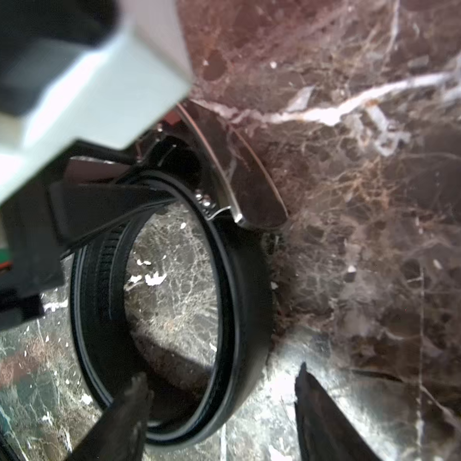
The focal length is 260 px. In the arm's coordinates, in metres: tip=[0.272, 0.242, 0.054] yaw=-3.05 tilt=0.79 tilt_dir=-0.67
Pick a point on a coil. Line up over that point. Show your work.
Coil: at (252, 303)
Going straight down, the gripper lands at: (245, 366)
Error right in the image ≈ 0.001 m
Error up in the image ≈ 0.024 m
Image right, in the arm's axes = (cos(yaw), sin(yaw)) = (cos(-3.05), sin(-3.05)) = (-0.996, -0.091)
Image up, in the arm's axes = (-sin(yaw), cos(yaw)) = (0.091, -0.996)
Move = error right × image right + error up × image up = 0.001 × (-0.996, -0.091) + 0.024 × (0.091, -0.996) = (0.001, -0.024) m
Target = tip + move = (0.272, 0.242) + (0.001, -0.024) = (0.273, 0.218) m
Length of the move = √(0.001² + (-0.024)²) = 0.024 m
Lined up already (within 0.02 m)? 0.024 ≥ 0.02, so no
